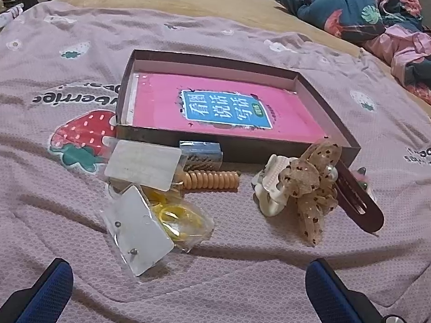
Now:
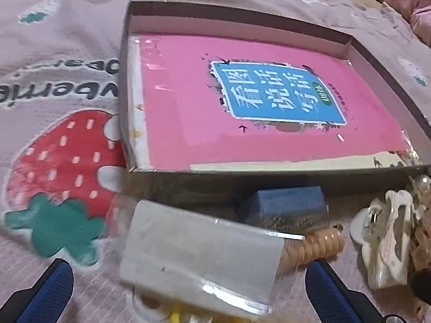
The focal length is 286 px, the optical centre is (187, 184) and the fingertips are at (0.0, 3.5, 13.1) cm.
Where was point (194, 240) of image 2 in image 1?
[142, 154]
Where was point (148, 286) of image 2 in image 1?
[117, 177]
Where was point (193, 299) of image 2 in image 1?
[138, 181]
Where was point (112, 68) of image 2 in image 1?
[118, 90]
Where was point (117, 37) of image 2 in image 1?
[122, 72]
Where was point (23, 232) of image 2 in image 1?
[59, 153]
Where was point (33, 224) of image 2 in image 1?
[64, 152]
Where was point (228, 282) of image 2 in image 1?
[155, 172]
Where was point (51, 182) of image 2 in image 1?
[76, 139]
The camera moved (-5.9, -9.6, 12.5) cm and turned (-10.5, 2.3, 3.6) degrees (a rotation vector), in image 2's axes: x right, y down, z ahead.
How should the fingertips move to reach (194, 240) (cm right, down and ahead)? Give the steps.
Match in image 1: (142, 154)
Lens distortion: small
With the camera's turn undone = (142, 154) rotated by (10.5, -2.3, -3.6) degrees = (125, 102)
Parallax in y = 102 − 240 = -138 px
Pixels from centre = 102 − 184 = -82 px
Depth = (focal length × move down − pixels from centre × move ahead) / parallax = (286 × (-9.6) − (-82) × 12.5) / (-138) = (-2745.6 − (-1025)) / (-138) = -1720.6 / (-138) = 12.5 cm
Right of the camera = (x − centre x) × depth / focal length = (194 − 187) × 12.5 / 286 = 0.3 cm
Down from the camera = (y − centre y) × depth / focal length = (240 − 184) × 12.5 / 286 = 2.4 cm
From the fingertips = (right, down, depth) − fingertips = (0.3, 2.4, 12.5) − (0.0, 3.5, 13.1) = (0.3, -1.1, -0.6) cm
If I closed now, would that point be between the fingertips? maybe
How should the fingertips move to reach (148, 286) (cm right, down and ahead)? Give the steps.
Match in image 1: (117, 177)
Lens distortion: small
With the camera's turn undone = (117, 177) rotated by (10.5, -2.3, -3.6) degrees = (101, 128)
Parallax in y = 128 − 286 = -158 px
Pixels from centre = 128 − 184 = -56 px
Depth = (focal length × move down − pixels from centre × move ahead) / parallax = (286 × (-9.6) − (-56) × 12.5) / (-158) = (-2745.6 − (-700)) / (-158) = -2045.6 / (-158) = 12.9 cm
Right of the camera ≈ -1.8 cm
Down from the camera ≈ 4.9 cm
From the fingertips = (right, down, depth) − fingertips = (-1.8, 4.9, 12.9) − (0.0, 3.5, 13.1) = (-1.8, 1.4, -0.2) cm
If I closed now, would that point be between the fingertips? maybe
